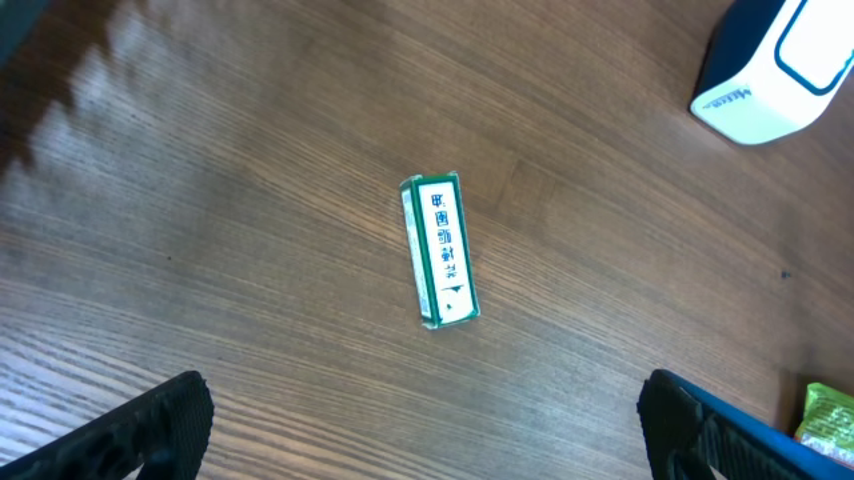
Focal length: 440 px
For a two-finger grasp, how wide is the green box at x=431, y=198?
Options: 3.6 cm | 7.5 cm | 1.7 cm | 0.8 cm

3.6 cm

How far is the green box at x=431, y=198 from me, looking through this camera?
Options: 50.4 cm | 27.0 cm

27.0 cm

Estimate depth: the white printed label at x=443, y=222.
Options: 27.3 cm | 11.8 cm | 18.0 cm

27.3 cm

wondering how long the white printed label at x=443, y=222 is
Options: 5.4 cm | 8.7 cm

8.7 cm

What is the length of the green box at x=431, y=198 at its widest or tallest, whichever is longer?
Options: 5.1 cm | 9.3 cm

9.3 cm

